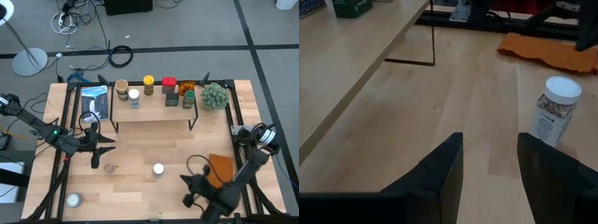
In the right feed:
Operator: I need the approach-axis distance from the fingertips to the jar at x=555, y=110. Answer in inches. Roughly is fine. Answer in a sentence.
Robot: Depth-wise, along the approach, the jar at x=555, y=110 lies in front of the fingers by 7 inches.
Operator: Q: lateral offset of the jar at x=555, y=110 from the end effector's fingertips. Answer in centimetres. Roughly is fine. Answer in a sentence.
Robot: The side offset from the fingertips to the jar at x=555, y=110 works out to 10 centimetres to the right.
